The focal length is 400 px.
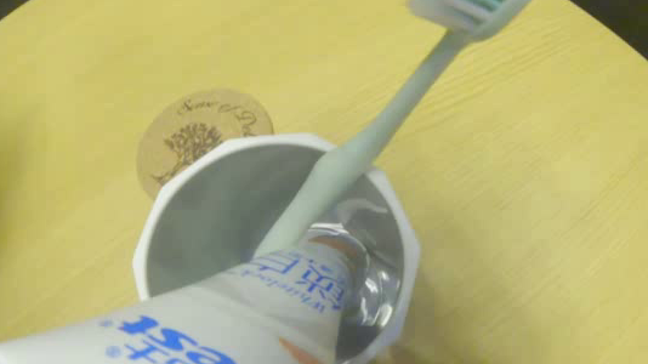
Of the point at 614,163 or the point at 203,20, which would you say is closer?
the point at 614,163

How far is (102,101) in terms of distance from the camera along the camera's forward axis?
320 mm

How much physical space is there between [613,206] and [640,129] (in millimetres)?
101

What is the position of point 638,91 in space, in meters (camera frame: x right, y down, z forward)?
(0.292, -0.105, 0.269)

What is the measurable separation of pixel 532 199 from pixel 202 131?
244 millimetres

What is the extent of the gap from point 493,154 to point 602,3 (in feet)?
0.93

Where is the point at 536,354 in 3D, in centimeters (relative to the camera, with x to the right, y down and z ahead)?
(12.5, 11.5, 18.4)

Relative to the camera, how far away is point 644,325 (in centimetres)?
17.6

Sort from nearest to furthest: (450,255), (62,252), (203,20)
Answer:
(450,255)
(62,252)
(203,20)

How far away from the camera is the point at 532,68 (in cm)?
28.8

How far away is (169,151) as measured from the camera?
27.9 cm

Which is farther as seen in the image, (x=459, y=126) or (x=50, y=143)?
(x=50, y=143)

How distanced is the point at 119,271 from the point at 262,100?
0.18 metres

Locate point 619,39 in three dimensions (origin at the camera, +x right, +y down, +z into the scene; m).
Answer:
(0.312, -0.185, 0.304)

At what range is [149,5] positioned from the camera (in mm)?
394

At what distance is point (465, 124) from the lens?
0.874 feet

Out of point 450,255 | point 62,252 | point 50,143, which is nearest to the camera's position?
point 450,255

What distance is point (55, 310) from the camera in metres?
0.23

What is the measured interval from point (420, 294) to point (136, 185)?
0.718 ft

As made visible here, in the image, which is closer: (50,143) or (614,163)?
(614,163)

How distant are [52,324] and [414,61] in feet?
1.22

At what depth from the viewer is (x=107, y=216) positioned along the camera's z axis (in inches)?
10.23

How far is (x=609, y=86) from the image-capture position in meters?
0.27
